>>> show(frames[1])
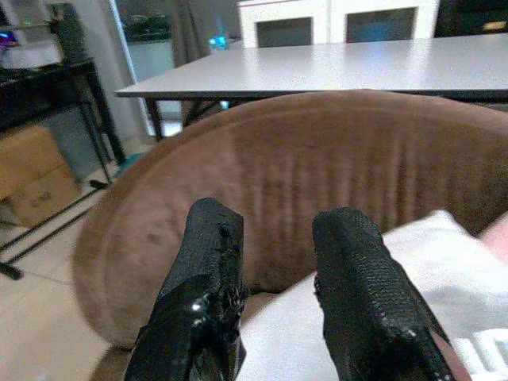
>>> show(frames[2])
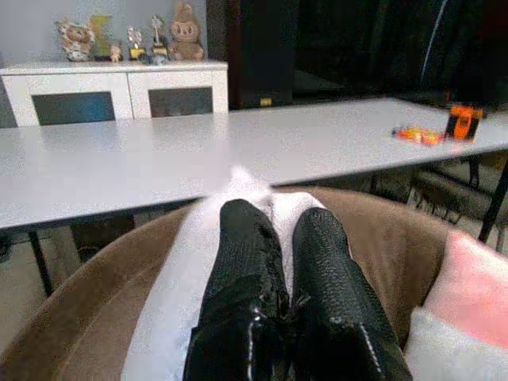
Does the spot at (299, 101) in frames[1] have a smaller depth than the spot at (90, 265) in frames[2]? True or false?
false

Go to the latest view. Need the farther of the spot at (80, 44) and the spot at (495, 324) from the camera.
spot at (80, 44)

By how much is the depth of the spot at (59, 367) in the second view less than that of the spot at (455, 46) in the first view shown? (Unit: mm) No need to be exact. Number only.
559

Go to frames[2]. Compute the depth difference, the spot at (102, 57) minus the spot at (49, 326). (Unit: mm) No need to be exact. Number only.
858

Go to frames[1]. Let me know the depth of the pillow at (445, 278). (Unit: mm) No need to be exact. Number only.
247

